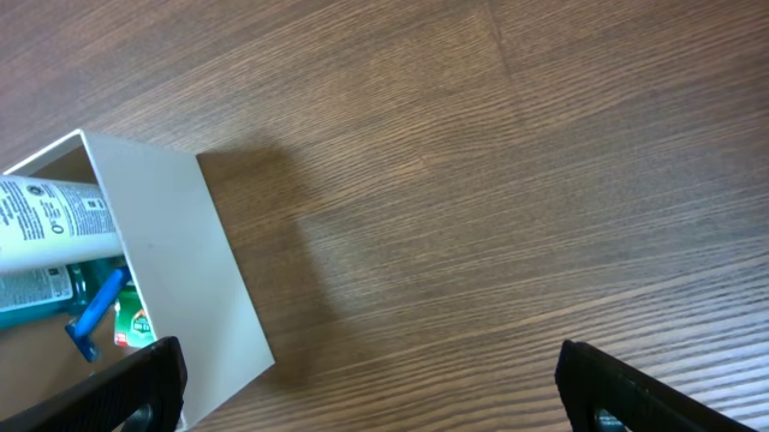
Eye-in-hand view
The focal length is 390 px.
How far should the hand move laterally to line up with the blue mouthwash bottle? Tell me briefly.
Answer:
Close to 247 mm left.
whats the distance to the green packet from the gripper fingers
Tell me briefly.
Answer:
My estimate: 291 mm.
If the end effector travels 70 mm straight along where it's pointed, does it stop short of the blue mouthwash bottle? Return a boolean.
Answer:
true
